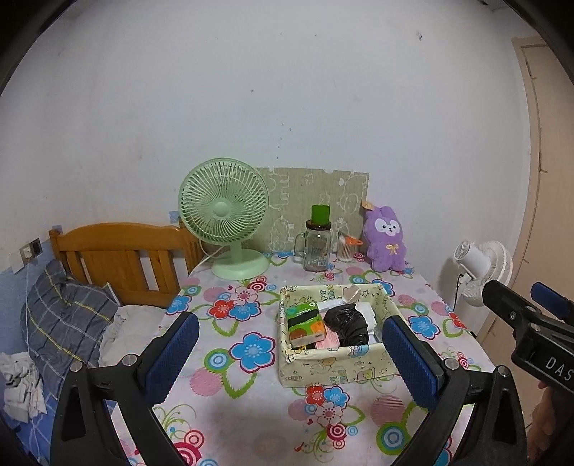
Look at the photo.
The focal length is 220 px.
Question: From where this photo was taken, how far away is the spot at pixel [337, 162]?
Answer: 64.9 centimeters.

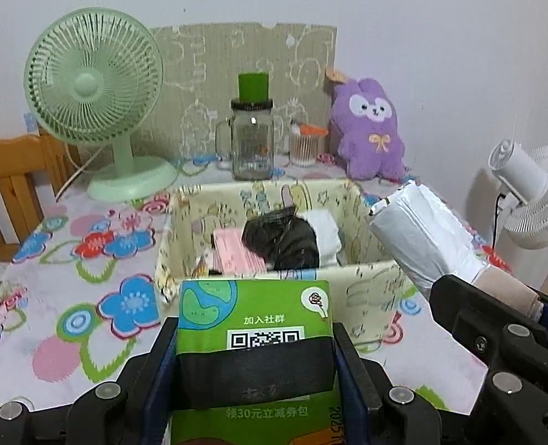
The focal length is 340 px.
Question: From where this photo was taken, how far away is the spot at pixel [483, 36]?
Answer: 63.2 centimeters.

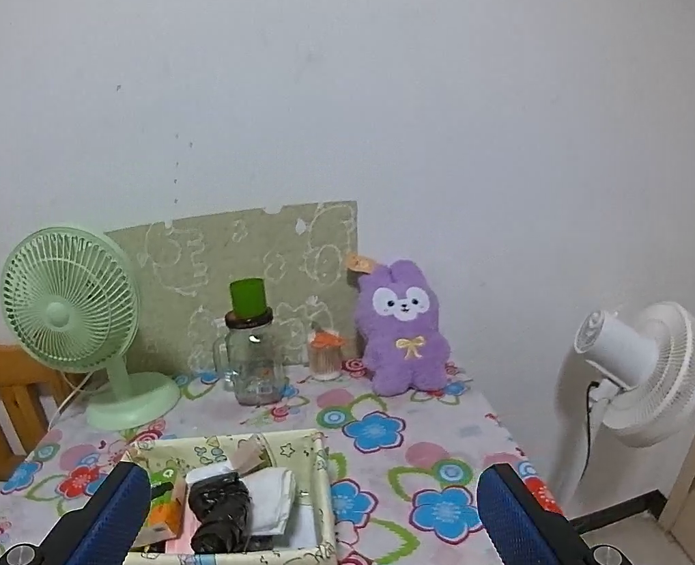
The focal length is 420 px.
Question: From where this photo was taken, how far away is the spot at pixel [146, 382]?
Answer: 64.3 centimeters.

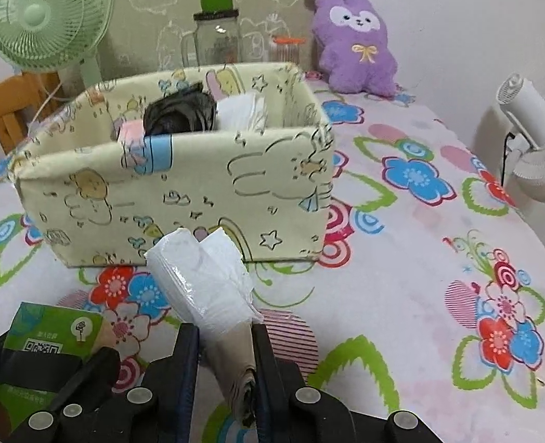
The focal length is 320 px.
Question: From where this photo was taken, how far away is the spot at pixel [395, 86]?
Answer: 49.6 centimeters.

